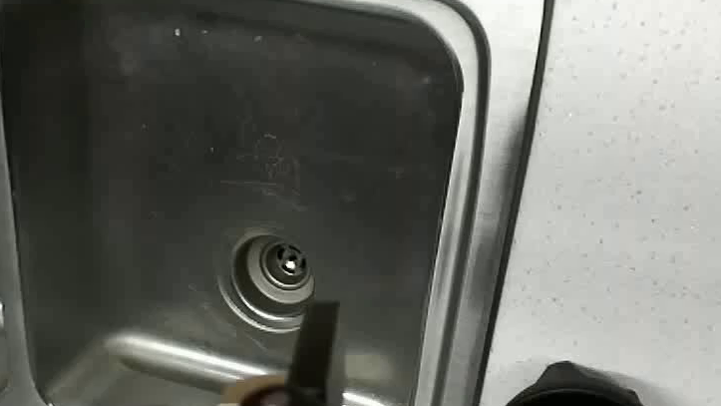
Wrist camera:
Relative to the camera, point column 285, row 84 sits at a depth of sixty-three centimetres.
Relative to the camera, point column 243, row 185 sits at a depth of sixty-eight centimetres.
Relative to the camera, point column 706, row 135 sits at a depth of forty-five centimetres.
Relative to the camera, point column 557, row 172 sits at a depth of forty-nine centimetres.
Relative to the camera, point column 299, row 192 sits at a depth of sixty-seven centimetres.
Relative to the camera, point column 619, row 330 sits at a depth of fifty-one centimetres.
